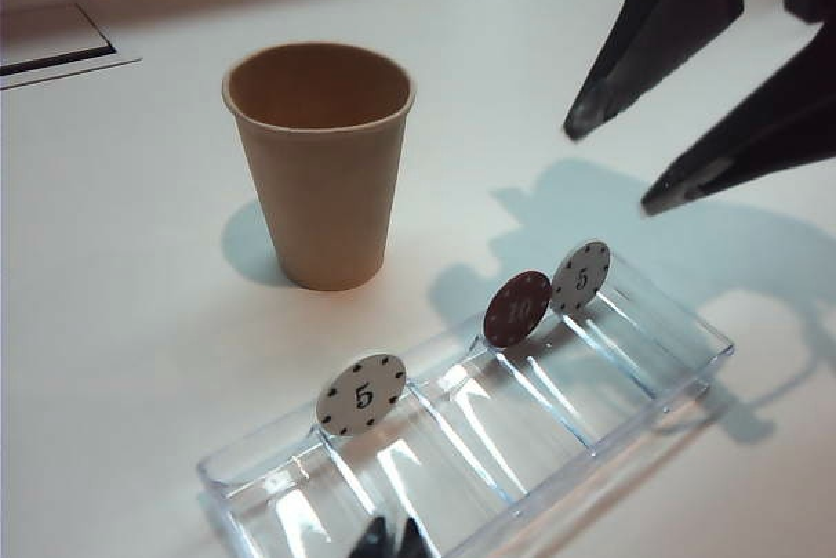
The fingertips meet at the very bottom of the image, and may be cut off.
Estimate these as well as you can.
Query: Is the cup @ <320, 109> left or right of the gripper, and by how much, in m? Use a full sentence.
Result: The left-right offset of the cup @ <320, 109> with respect to the end effector is 0.054 meters left.
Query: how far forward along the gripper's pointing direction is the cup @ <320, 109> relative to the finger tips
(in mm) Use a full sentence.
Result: The forward distance from the fingertips along the gripper's pointing direction to the cup @ <320, 109> is 226 millimeters.
